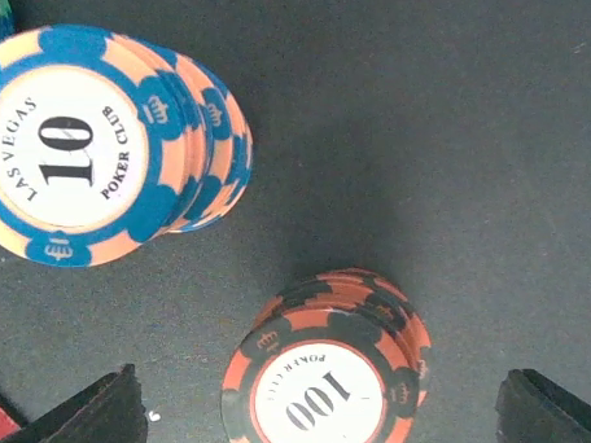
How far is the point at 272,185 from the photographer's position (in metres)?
0.138

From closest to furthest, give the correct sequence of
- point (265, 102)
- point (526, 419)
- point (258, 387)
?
point (526, 419) → point (258, 387) → point (265, 102)

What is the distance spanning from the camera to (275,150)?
0.448ft

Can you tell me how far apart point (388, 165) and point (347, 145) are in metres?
0.012

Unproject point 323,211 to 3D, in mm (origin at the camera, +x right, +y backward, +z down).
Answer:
(8, -139, -3)

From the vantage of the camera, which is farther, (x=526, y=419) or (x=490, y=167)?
(x=490, y=167)

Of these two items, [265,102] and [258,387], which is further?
[265,102]

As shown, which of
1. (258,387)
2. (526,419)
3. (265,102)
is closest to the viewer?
(526,419)

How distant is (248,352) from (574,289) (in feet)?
0.325

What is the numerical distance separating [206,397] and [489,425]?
0.273ft

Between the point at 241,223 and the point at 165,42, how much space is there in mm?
51

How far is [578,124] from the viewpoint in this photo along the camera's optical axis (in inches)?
5.41

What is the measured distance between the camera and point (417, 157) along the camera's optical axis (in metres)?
0.138

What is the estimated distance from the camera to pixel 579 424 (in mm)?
67

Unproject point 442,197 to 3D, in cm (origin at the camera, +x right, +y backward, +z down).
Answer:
(4.1, -13.9, -0.7)

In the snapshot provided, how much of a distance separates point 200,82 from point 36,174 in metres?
0.037

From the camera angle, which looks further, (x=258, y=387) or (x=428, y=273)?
(x=428, y=273)

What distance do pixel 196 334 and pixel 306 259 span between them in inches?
1.47

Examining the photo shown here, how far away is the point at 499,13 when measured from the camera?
0.438 ft

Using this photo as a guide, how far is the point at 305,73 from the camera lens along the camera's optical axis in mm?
134

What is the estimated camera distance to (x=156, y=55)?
0.296 ft

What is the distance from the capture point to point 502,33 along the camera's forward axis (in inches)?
5.27

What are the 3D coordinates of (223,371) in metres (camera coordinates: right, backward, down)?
(-0.020, -0.143, 0.042)
